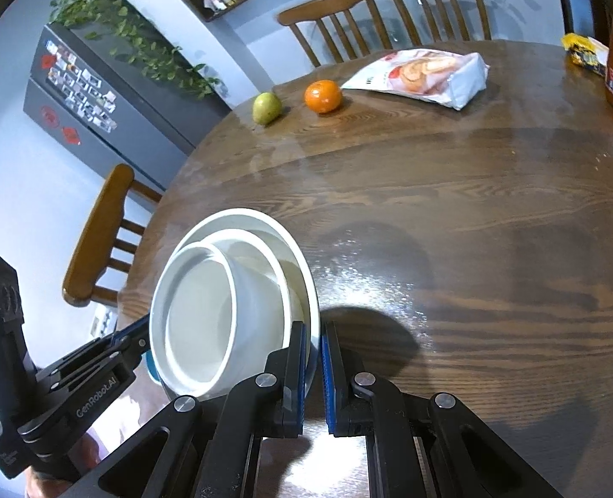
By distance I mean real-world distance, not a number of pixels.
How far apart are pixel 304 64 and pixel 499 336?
1486 millimetres

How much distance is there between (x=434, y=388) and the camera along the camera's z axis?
0.15 meters

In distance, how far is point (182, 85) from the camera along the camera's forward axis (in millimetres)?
1025

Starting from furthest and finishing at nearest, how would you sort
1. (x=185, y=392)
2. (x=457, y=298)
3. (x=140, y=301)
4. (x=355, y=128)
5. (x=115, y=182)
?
(x=115, y=182) → (x=140, y=301) → (x=355, y=128) → (x=457, y=298) → (x=185, y=392)

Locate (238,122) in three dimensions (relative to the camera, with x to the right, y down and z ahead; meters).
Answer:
(-0.159, -0.297, 0.551)

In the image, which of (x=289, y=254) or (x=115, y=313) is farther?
(x=115, y=313)

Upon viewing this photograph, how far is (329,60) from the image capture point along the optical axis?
1029 mm

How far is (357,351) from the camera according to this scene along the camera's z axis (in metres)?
0.20

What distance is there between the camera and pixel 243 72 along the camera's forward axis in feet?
3.64

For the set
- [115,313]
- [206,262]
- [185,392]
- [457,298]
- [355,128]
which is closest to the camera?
[185,392]

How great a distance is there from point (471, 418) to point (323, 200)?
26.5 cm

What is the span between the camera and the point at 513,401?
11.8cm

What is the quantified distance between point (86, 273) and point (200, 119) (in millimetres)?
1078

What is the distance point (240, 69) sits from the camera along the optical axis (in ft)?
3.58

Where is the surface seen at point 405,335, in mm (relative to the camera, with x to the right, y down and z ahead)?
(77, 67, 186)

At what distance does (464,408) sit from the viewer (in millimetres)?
57

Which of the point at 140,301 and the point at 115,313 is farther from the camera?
the point at 115,313

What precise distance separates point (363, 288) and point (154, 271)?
1.252 feet

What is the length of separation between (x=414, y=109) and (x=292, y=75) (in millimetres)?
1259

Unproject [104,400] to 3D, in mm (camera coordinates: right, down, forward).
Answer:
(-96, 69, 80)

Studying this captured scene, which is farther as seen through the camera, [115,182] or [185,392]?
[115,182]

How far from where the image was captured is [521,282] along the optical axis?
15.4cm

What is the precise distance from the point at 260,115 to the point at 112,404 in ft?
1.99
